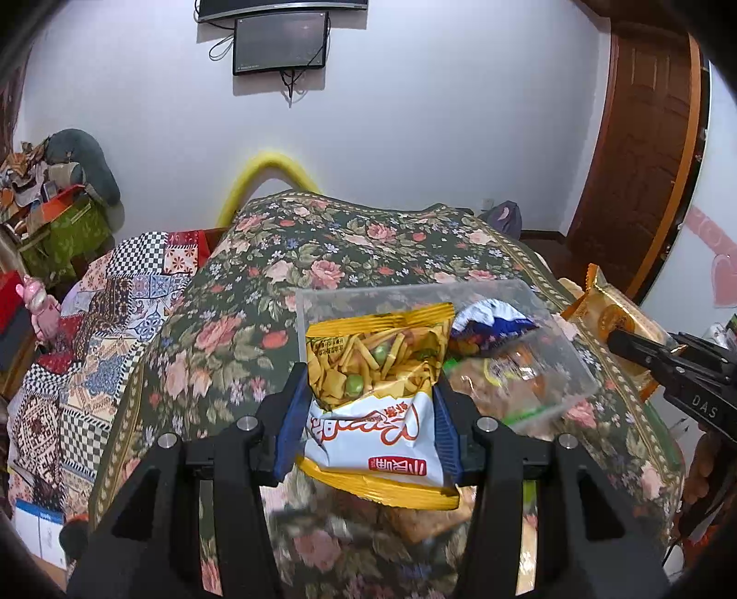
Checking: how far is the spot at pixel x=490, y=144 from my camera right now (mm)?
1375 mm

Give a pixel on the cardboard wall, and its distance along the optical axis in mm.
I can't see the cardboard wall here.

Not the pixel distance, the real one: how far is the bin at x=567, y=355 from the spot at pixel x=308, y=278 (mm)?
335 mm

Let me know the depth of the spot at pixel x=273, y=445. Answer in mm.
70 mm

